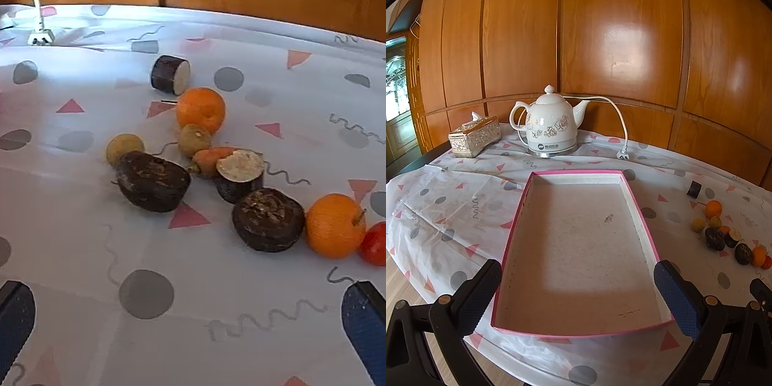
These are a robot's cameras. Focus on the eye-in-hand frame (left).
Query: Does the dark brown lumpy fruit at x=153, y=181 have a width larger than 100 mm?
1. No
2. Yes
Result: 1.
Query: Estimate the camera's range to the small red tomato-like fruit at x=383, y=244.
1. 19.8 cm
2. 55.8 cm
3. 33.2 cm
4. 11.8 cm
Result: 1.
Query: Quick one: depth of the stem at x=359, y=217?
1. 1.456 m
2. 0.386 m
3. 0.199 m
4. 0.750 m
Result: 3.
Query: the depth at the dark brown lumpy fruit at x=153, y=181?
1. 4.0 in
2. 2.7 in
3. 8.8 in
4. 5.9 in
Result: 3.
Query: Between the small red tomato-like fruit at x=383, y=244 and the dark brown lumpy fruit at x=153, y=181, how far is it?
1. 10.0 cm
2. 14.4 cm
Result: 2.
